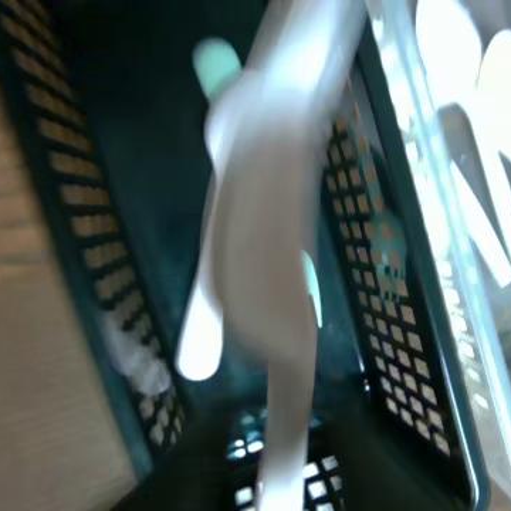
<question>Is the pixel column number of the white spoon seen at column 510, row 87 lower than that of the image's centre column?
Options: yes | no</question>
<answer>no</answer>
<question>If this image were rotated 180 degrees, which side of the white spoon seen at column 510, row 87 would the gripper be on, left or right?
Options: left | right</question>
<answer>right</answer>
